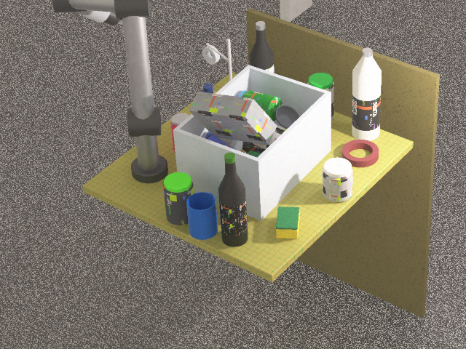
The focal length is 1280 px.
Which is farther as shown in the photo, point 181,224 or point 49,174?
point 49,174

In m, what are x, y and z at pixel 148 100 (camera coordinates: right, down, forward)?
(-0.248, -0.218, 3.769)

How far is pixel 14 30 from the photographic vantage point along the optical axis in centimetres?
631.0

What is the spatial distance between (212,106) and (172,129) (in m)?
0.311

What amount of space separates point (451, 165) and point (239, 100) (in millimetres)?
1873

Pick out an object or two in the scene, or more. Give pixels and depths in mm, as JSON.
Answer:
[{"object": "mug", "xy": [202, 215], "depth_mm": 3639}]

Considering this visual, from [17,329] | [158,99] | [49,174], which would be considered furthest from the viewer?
[158,99]

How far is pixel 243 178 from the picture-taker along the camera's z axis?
369.1 cm

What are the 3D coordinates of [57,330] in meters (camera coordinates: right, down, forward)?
(-0.637, 0.568, 4.649)

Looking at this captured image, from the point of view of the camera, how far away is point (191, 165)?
3.796 meters

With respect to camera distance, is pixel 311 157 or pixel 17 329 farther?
pixel 17 329

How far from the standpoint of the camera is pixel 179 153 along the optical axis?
3796 mm

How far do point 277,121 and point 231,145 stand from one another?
0.176 meters

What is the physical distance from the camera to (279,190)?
3.790 m

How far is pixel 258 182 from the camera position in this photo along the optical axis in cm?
366.3

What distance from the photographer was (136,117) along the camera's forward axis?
3795mm

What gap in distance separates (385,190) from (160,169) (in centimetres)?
88.2

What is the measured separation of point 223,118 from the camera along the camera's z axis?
3681mm
